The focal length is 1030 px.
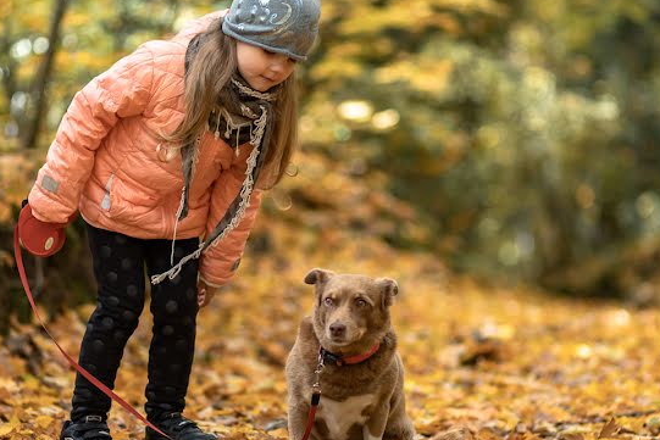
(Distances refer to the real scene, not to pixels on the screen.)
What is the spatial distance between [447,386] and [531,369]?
1186 millimetres

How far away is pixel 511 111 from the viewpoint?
19.2m

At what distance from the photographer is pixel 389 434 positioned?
14.6 feet

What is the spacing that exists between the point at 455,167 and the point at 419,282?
4.08m

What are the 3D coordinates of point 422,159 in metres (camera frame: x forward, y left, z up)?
(14.88, -1.34, 0.88)

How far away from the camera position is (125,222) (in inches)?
172

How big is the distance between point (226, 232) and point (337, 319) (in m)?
0.76

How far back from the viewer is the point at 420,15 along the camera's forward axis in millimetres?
11244

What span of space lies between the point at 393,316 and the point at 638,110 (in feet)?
50.2

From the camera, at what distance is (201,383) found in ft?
22.1

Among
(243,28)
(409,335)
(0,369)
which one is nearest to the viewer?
(243,28)

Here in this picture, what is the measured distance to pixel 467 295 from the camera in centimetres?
1409

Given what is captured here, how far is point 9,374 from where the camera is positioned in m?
5.88

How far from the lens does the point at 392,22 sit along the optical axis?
11.1 m

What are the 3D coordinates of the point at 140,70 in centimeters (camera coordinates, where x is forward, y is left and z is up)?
(421, 77, 61)

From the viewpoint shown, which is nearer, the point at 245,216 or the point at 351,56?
the point at 245,216

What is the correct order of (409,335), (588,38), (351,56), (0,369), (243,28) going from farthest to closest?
(588,38)
(351,56)
(409,335)
(0,369)
(243,28)

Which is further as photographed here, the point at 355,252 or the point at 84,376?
the point at 355,252

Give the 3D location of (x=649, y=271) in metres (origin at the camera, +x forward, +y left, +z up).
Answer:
(18.79, -5.86, -0.94)

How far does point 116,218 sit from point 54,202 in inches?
10.2

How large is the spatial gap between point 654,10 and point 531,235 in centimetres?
689

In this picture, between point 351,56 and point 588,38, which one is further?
point 588,38

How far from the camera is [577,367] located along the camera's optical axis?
313 inches
